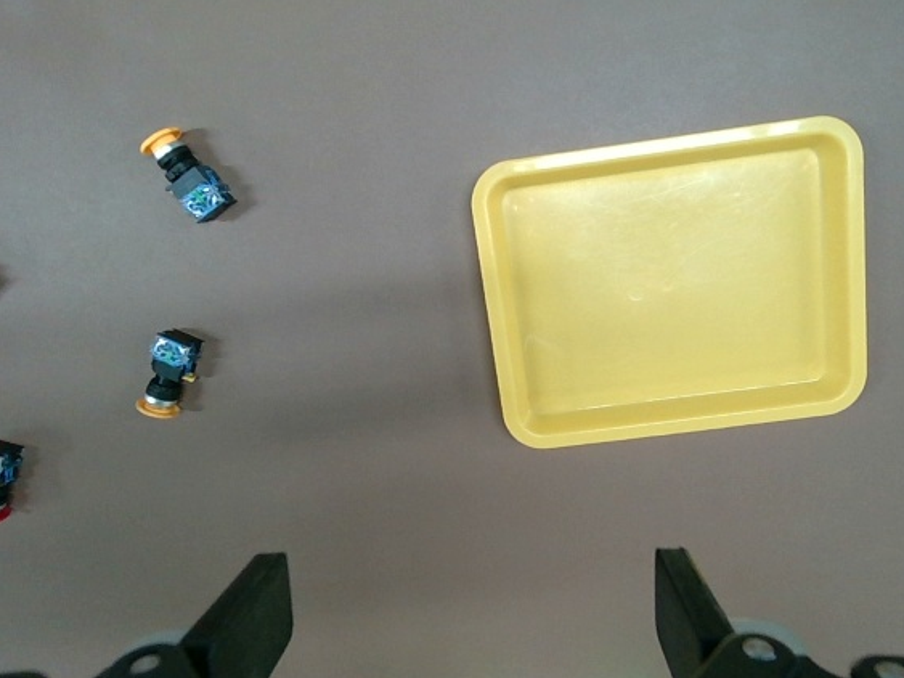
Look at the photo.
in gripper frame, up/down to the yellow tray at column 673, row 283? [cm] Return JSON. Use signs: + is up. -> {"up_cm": 5.9}
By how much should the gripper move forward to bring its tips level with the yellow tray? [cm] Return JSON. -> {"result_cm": 41.5}
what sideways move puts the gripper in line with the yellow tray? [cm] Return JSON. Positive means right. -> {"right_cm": 16.1}
